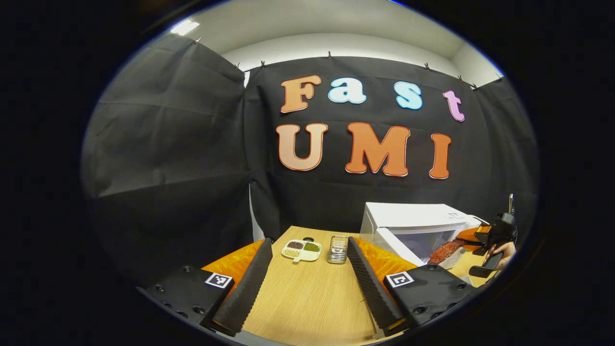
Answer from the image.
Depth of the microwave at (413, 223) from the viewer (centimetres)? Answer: 34.3
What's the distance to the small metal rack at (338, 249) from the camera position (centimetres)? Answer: 55.7
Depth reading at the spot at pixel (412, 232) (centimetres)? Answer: 33.6
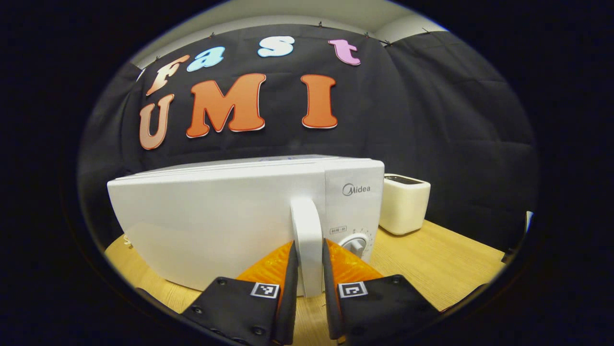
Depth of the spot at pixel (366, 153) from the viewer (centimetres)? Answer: 68.9
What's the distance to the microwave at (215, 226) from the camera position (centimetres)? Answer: 11.4
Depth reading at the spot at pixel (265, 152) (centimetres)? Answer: 60.0
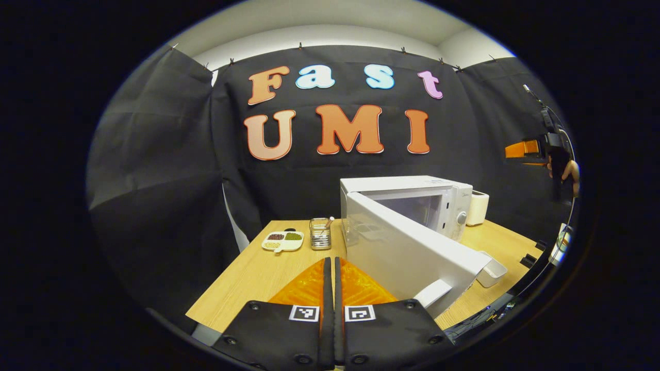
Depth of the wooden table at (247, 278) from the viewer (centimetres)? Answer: 36.8
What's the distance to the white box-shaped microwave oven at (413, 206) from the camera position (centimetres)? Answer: 58.1
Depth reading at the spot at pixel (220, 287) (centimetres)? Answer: 29.8
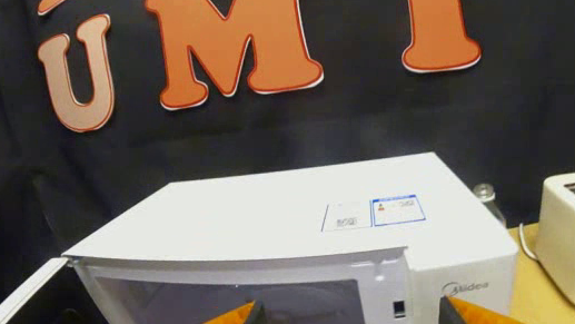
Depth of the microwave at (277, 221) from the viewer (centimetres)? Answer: 35.3
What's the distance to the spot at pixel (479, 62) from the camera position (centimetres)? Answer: 61.9
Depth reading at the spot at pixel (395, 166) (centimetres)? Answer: 46.8
